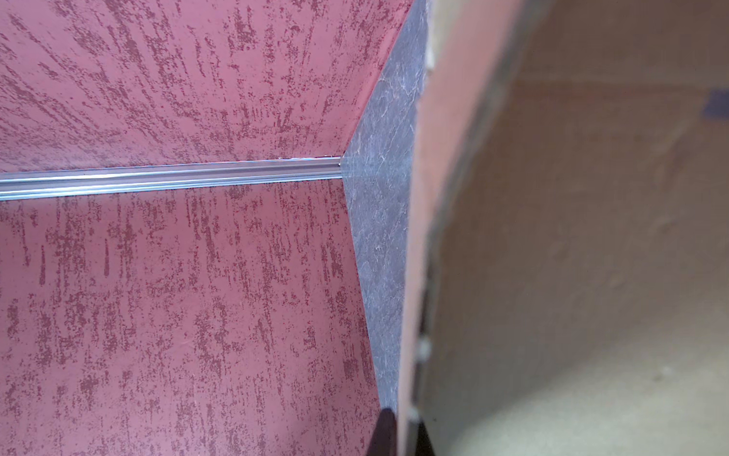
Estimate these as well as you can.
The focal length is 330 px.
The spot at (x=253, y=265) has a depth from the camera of 69.5 centimeters.
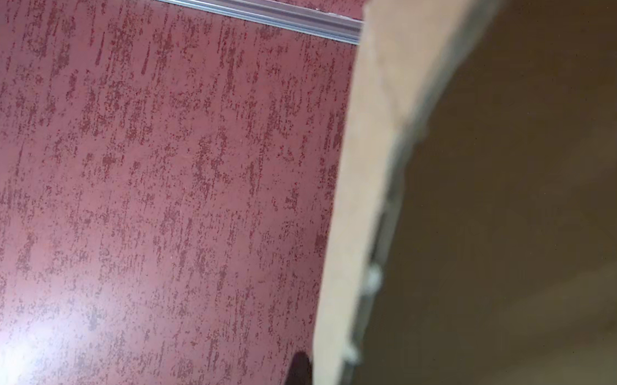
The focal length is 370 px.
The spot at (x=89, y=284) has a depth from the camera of 72.5 centimeters.
